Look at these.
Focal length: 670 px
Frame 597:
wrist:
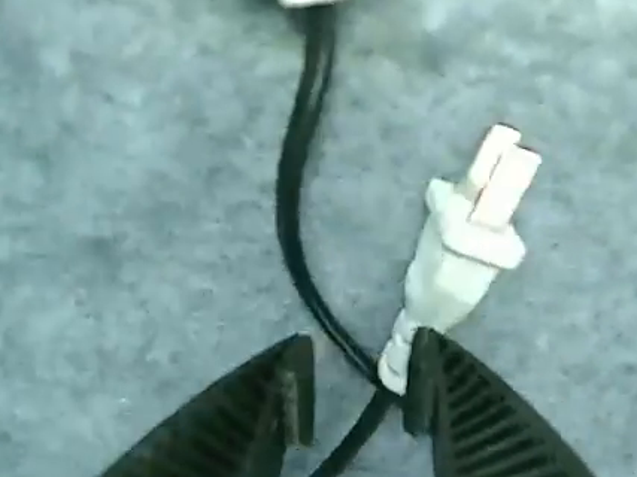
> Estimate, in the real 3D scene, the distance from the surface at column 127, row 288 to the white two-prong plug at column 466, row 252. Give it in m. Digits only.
0.065
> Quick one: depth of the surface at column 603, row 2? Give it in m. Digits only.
0.111
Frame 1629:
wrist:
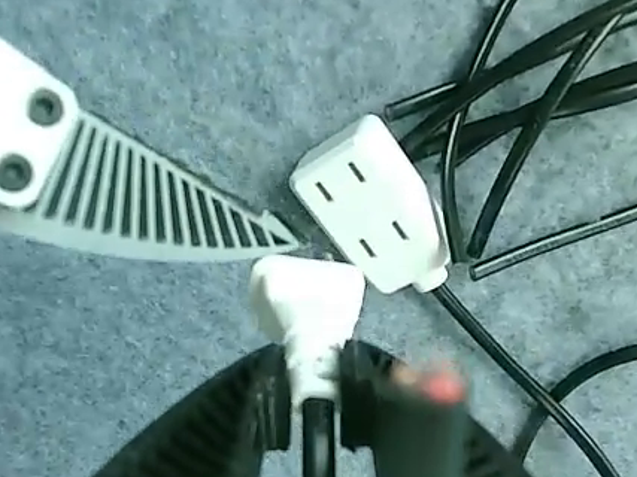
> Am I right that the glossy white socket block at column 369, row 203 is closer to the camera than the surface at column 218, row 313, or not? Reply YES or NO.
YES.
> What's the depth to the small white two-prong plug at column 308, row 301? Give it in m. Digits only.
0.134
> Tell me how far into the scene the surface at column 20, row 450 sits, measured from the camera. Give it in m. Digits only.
0.235
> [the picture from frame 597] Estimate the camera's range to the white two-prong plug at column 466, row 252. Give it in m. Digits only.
0.115
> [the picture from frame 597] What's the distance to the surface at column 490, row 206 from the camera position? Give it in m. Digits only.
0.116
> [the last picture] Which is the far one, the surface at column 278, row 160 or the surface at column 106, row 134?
surface at column 278, row 160
